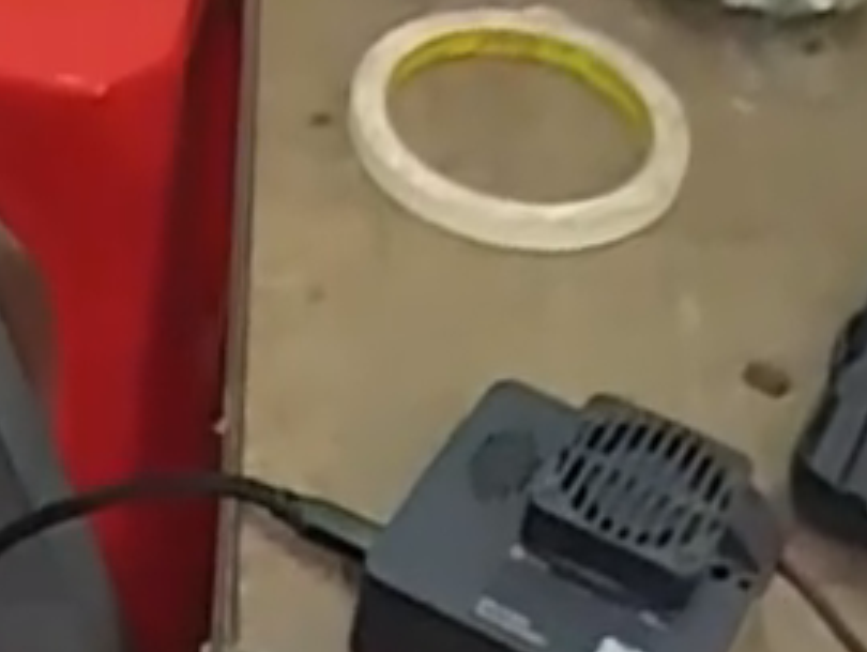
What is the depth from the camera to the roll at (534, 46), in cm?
57.8
